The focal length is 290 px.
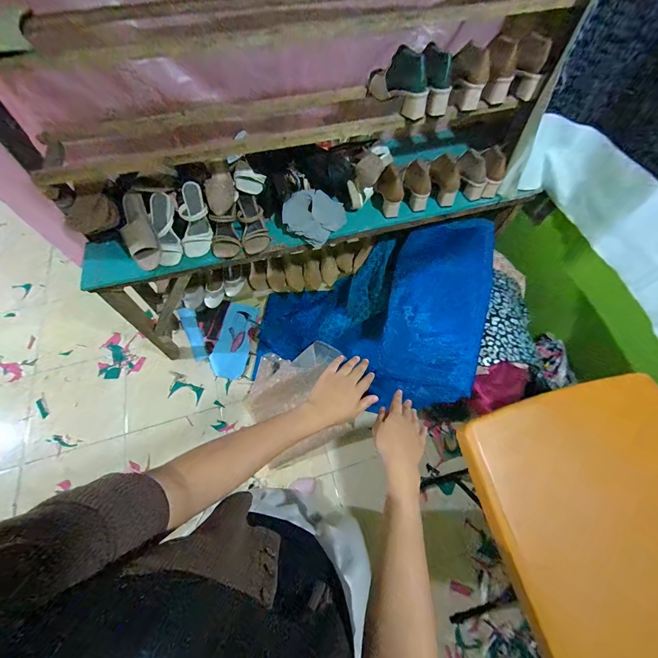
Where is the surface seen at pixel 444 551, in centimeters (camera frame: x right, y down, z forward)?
(41.4, 79.8, 102.6)

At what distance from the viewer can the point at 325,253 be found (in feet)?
4.181

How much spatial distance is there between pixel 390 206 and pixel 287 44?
0.538 meters

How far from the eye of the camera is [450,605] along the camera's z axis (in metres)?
0.967

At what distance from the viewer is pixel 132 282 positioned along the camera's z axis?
0.856 meters

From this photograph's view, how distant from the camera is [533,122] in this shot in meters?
0.820

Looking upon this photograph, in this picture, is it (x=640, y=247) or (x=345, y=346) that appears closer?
(x=640, y=247)

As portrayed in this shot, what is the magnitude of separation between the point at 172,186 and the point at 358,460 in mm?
1183

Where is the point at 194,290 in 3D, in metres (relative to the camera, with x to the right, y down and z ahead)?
(-0.561, -0.160, 1.196)

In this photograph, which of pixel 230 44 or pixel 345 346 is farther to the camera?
pixel 345 346

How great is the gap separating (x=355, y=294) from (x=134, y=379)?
1083 millimetres

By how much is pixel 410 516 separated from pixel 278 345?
106.7 centimetres

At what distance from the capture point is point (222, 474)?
36.0cm

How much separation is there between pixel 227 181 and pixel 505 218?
41.31 inches

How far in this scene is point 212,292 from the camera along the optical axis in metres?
1.195

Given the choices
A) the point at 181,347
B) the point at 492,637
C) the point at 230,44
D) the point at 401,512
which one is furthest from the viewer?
the point at 181,347

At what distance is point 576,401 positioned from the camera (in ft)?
2.136

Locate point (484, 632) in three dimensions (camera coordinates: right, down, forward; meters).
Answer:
(0.499, 0.974, 0.921)

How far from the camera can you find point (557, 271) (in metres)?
1.121

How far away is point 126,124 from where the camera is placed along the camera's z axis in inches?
31.06

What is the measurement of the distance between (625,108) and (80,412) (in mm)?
2141

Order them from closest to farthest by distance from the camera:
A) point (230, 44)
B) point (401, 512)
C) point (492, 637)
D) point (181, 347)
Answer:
point (401, 512)
point (230, 44)
point (492, 637)
point (181, 347)

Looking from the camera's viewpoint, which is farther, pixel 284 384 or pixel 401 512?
pixel 284 384
